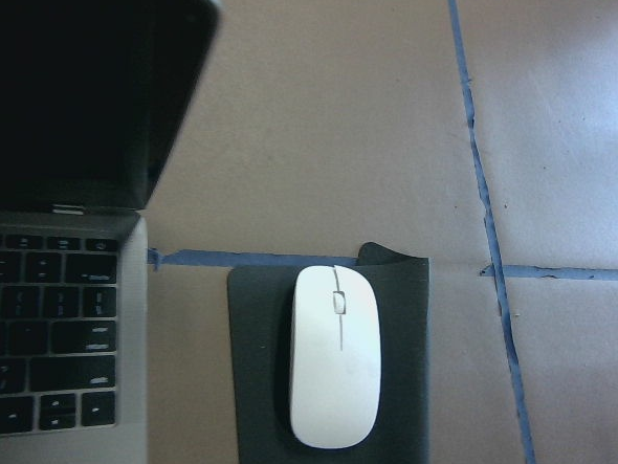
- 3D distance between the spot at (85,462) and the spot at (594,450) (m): 0.377
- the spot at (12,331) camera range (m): 0.242
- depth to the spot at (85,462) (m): 0.240
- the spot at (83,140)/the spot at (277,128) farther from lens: spot at (277,128)
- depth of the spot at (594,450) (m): 0.389
